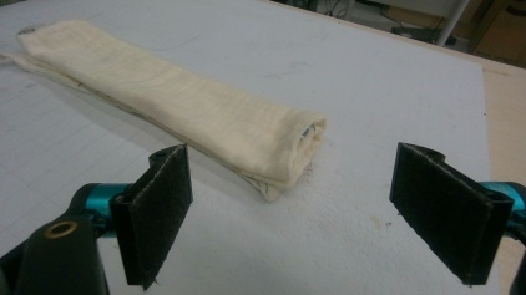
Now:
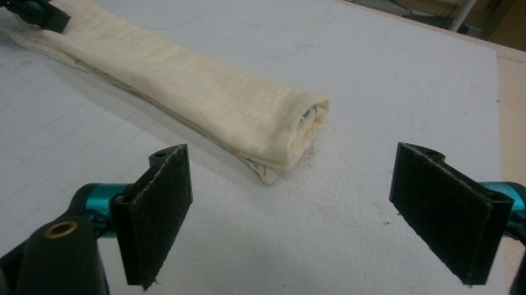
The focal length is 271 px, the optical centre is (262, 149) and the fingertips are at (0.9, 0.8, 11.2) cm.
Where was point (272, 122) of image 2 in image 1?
[273, 141]
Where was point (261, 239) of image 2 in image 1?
[264, 256]
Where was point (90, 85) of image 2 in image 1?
[93, 107]
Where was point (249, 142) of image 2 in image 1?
[251, 161]
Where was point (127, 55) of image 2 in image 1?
[130, 78]
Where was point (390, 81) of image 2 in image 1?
[383, 97]
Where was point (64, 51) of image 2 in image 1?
[67, 75]
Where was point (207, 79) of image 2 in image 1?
[208, 99]
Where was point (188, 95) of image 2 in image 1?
[192, 116]
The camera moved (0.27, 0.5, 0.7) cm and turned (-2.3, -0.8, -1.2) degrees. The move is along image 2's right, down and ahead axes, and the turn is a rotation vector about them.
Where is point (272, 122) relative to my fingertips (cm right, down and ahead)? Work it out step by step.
Same point in image 1: (273, 141)
Lens distortion: small
Corrected for the turn = (273, 141) rotated by (2.3, 0.8, 1.2) degrees = (277, 130)
Disparity in y = 130 - 122 = 8 px, too small to triangulate
Depth ≈ 18.4 cm
Right of the camera = (x - centre x) × depth / focal length = (272 - 262) × 18.4 / 271 = 0.7 cm
Down from the camera = (y - centre y) × depth / focal length = (122 - 149) × 18.4 / 271 = -1.8 cm
From the fingertips = (right, down, depth) - fingertips = (0.7, -1.8, 18.4) - (0.9, 0.8, 11.2) = (-0.2, -2.6, 7.2) cm
Between the fingers? no
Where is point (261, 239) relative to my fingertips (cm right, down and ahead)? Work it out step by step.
Same point in image 1: (264, 256)
Lens distortion: small
Corrected for the turn = (264, 256) rotated by (2.3, 0.8, 1.2) degrees = (266, 244)
Disparity in x = 266 - 261 = 5 px, too small to triangulate
Depth ≈ 14.7 cm
Right of the camera = (x - centre x) × depth / focal length = (261 - 262) × 14.7 / 271 = -0.1 cm
Down from the camera = (y - centre y) × depth / focal length = (239 - 149) × 14.7 / 271 = 4.9 cm
From the fingertips = (right, down, depth) - fingertips = (-0.1, 4.9, 14.7) - (0.9, 0.8, 11.2) = (-1.0, 4.1, 3.5) cm
Between the fingers? no
